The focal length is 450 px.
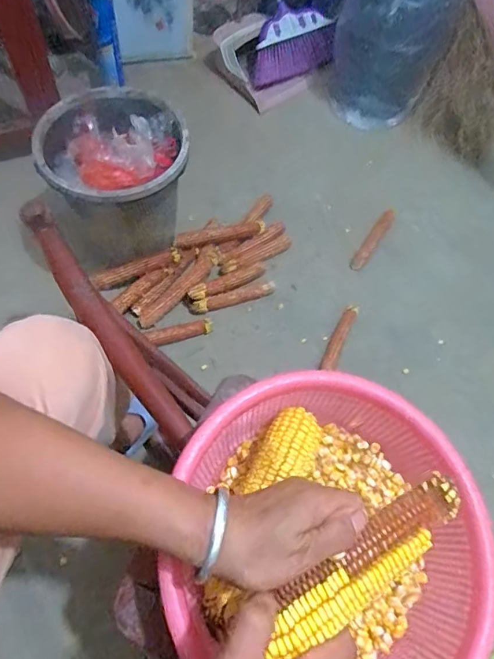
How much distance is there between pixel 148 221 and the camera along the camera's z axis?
0.869 m

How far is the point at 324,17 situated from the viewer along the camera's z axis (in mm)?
1368

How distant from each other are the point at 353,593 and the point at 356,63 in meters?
1.355

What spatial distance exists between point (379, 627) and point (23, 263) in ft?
3.236

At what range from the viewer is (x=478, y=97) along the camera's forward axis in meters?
1.156

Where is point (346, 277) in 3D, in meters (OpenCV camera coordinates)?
(0.233, -0.125, 1.055)

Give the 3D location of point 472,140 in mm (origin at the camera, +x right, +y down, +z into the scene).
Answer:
(614, -518, 1207)

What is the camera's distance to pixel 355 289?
3.422 feet

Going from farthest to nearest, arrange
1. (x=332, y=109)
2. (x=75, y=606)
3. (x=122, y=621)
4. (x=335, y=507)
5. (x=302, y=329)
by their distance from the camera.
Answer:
(x=332, y=109) → (x=302, y=329) → (x=75, y=606) → (x=122, y=621) → (x=335, y=507)

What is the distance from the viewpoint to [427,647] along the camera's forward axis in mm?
410

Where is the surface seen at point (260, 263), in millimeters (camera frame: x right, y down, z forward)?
(31, -155, 1033)

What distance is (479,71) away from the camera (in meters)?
1.127

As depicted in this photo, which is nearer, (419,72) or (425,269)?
(425,269)

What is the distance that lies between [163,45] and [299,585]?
58.19 inches

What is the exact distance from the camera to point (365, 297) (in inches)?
40.80

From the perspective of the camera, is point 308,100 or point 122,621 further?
point 308,100

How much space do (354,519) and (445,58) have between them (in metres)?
1.279

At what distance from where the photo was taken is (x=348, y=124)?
1295mm

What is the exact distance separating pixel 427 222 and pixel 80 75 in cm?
113.1

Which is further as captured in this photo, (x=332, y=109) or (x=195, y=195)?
(x=332, y=109)

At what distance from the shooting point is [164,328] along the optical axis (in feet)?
3.042

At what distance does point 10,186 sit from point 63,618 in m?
0.850

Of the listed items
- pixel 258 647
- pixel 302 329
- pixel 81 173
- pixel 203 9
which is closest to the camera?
pixel 258 647
